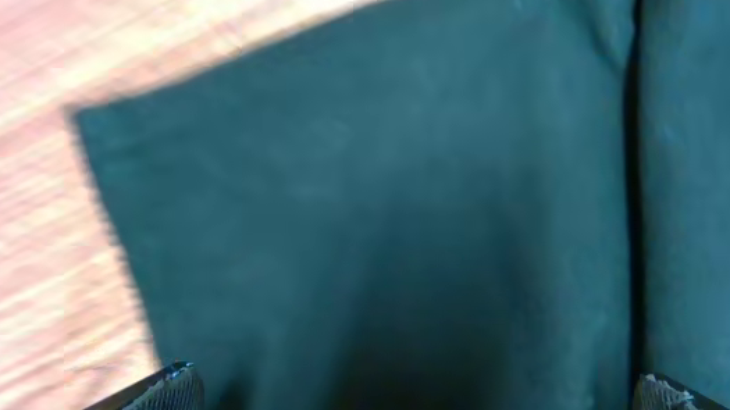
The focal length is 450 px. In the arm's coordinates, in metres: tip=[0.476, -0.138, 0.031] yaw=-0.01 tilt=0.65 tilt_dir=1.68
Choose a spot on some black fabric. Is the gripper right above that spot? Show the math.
Black fabric: pixel (526, 166)
Spot straight below the gripper: (429, 369)
Offset right in the image ~ 0.030 m
Offset up in the image ~ 0.060 m
Image right, in the arm's axes = (cos(yaw), sin(yaw)) = (cos(-0.01), sin(-0.01)) = (1.000, -0.010)
Image up, in the arm's axes = (-sin(yaw), cos(yaw)) = (0.010, 1.000)
Move = offset right * image right + offset up * image up = 0.030 * (1.000, -0.010) + 0.060 * (0.010, 1.000) = (0.031, 0.060) m
Goal = tip + move = (0.476, -0.138) + (0.031, 0.060) = (0.507, -0.078) m
Length of the move = sqrt(0.031**2 + 0.060**2) = 0.068 m
Lined up (within 0.02 m)? 0.068 >= 0.02, so no
